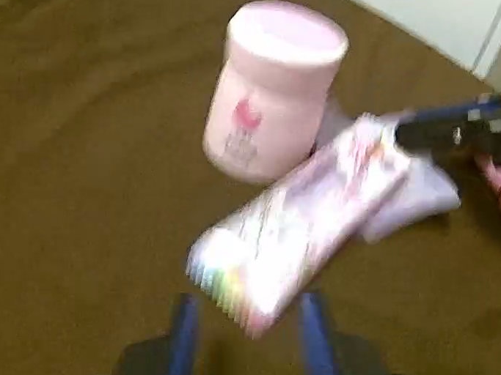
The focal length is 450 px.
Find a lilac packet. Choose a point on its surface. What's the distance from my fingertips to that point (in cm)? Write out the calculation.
Where the fingertips would meet: pixel (245, 315), depth ≈ 13.1 cm
Lilac packet: pixel (252, 261), depth ≈ 16.9 cm
Ahead = object depth - fingertip depth = 16.9 - 13.1 = 3.8 cm
Right of the fingertips ≈ 0.3 cm
Down from the fingertips ≈ -1.1 cm
Distance = √(ahead² + right² + down²) = √(3.8² + 0.3² + (-1.1)²) = 4.0 cm
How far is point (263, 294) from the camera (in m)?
0.162
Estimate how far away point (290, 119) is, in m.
0.194
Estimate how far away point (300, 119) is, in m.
0.195
